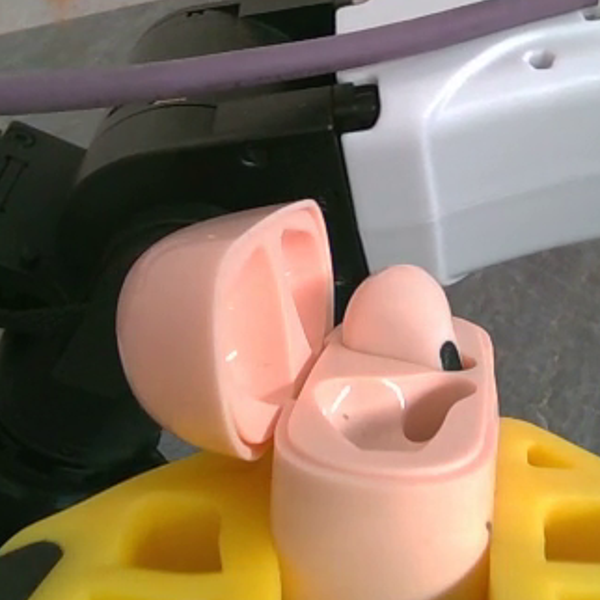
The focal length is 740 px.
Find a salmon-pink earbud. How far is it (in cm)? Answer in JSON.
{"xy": [399, 313], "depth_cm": 8.1}
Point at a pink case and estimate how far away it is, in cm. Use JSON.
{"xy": [233, 354], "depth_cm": 7.4}
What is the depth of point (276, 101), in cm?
14.6
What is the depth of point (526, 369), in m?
0.510
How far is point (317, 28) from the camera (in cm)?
17.9
